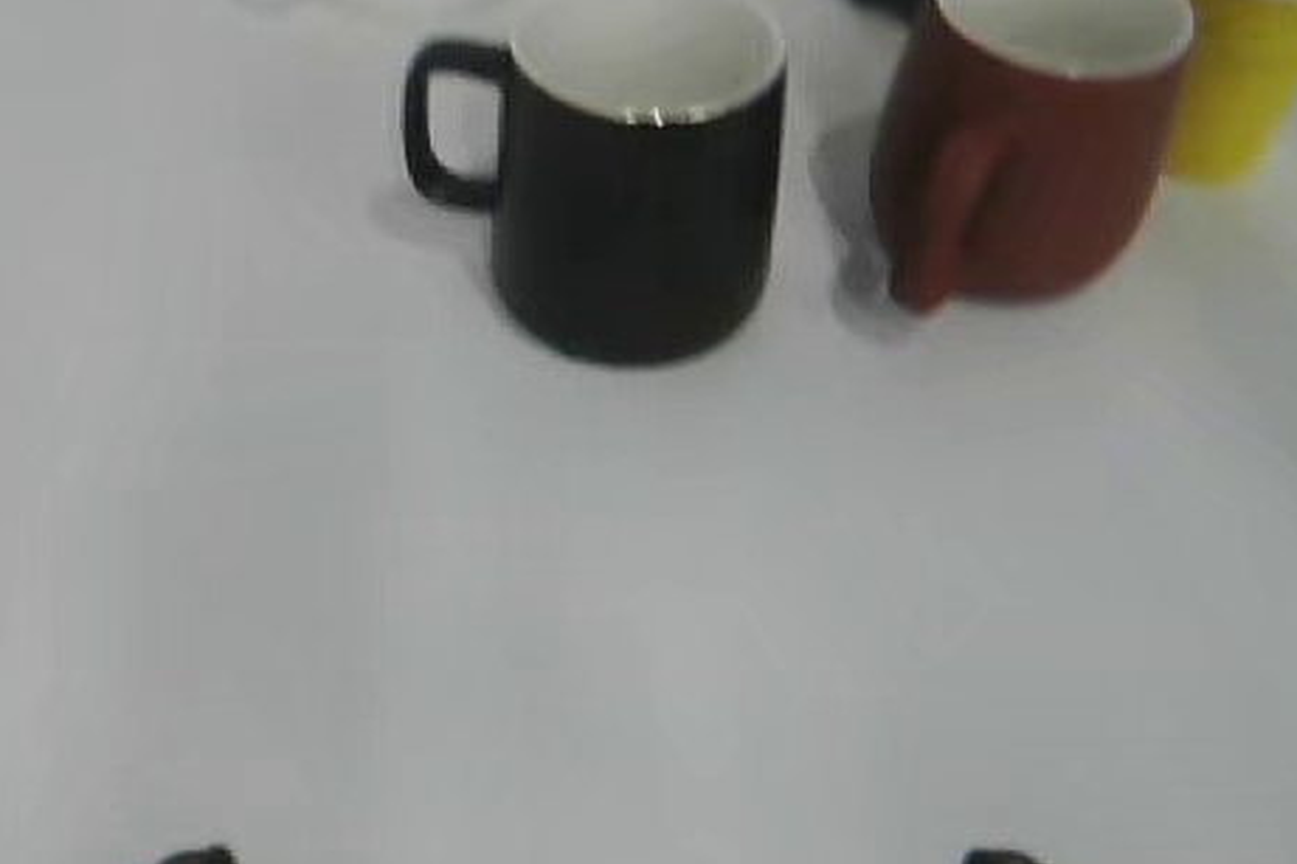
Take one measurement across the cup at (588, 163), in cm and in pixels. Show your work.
Actual span ≈ 11.5 cm
Endpoints: (409, 163), (777, 163)
Span in the image = 777 - 409 = 368 px
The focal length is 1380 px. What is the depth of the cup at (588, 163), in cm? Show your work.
Distance = focal length × actual span / span in the image = 1380 × 11.5 / 368 = 43.1 cm
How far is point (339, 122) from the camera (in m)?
0.51
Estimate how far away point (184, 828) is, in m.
0.32
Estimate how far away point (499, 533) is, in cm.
38.4
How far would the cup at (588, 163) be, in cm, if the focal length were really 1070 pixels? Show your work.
Distance = focal length × actual span / span in the image = 1070 × 11.5 / 368 = 33.4 cm
